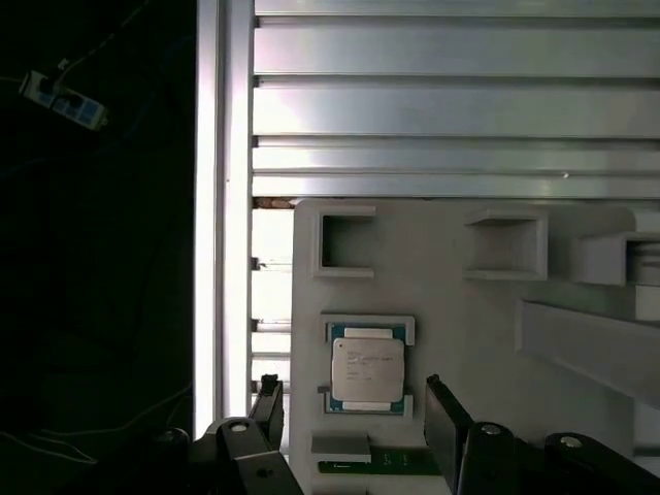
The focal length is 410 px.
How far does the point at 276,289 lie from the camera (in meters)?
0.264

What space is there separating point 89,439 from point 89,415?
2.68 inches

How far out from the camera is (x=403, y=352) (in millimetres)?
243

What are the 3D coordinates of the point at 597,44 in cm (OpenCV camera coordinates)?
(17.4, -13.6, 26.1)

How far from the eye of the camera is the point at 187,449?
0.328 ft

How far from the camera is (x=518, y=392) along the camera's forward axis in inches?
10.02

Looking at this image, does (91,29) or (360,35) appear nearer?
(360,35)

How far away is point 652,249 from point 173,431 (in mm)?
256

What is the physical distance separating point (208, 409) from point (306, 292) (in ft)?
0.325

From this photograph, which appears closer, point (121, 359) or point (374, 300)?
point (374, 300)

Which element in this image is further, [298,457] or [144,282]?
[144,282]

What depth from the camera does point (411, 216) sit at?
25.7cm

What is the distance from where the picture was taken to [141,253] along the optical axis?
42.58 inches

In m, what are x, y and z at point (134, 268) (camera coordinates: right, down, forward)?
(-0.514, 0.035, 1.082)

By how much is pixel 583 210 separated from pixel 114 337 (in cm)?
113.2

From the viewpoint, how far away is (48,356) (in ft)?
3.571

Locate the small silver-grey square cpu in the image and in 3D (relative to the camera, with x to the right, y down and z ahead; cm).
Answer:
(366, 374), at (2.3, 7.0, 24.1)

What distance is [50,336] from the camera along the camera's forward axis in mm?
1087
